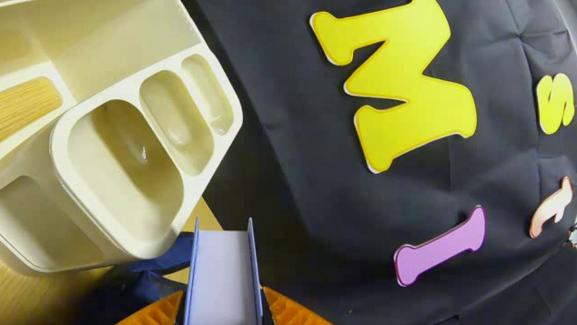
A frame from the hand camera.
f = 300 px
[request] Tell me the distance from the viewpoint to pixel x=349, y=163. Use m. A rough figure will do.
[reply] Looks like 0.55 metres.
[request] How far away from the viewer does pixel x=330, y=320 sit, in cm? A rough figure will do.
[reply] Depth: 58 centimetres.
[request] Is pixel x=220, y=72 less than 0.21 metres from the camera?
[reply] nope
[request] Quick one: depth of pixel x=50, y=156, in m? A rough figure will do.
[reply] 0.09 metres from the camera.
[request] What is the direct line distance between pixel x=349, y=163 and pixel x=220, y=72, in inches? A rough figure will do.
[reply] Just about 14 inches.
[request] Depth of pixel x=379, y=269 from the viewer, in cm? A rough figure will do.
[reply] Somewhere near 62 centimetres.
